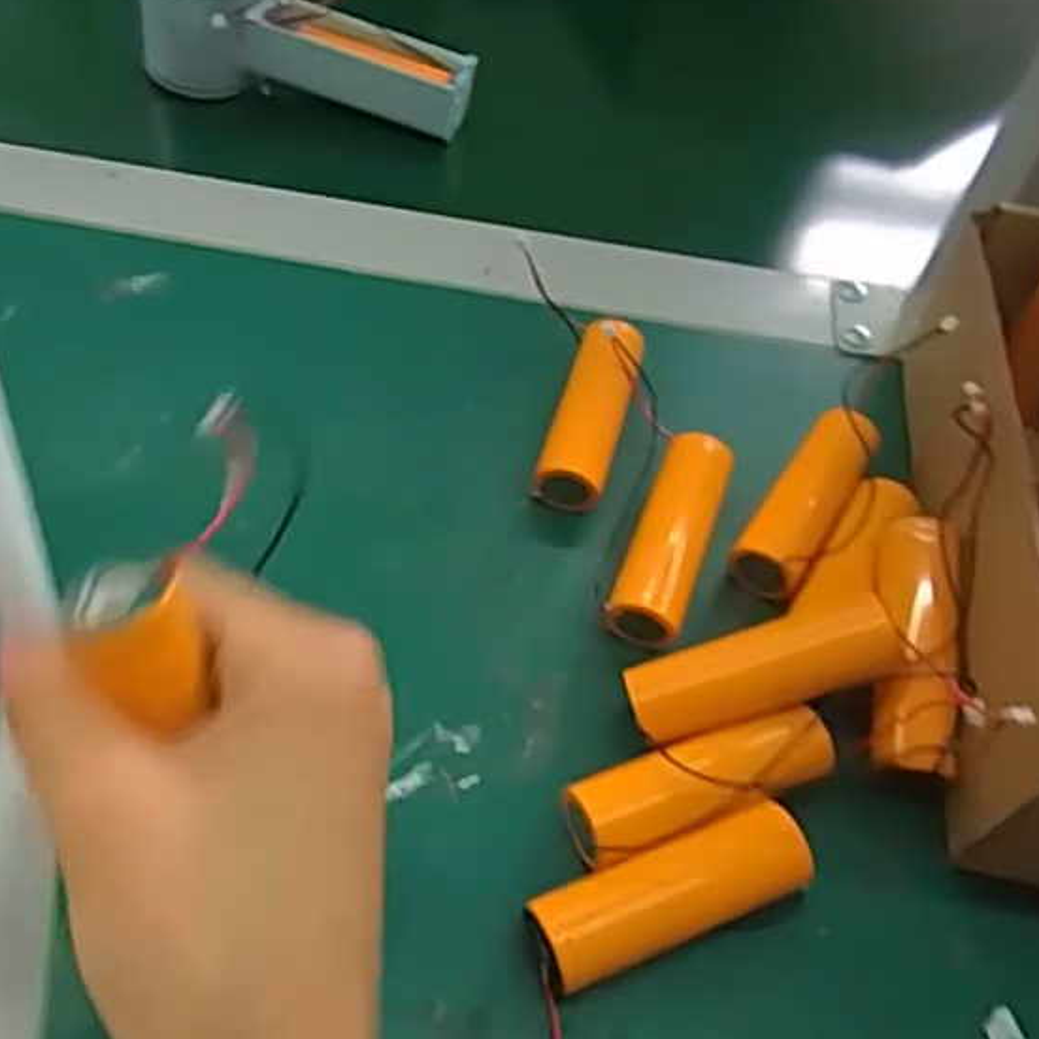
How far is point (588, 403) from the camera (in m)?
0.36
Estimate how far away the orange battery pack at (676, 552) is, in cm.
34.3
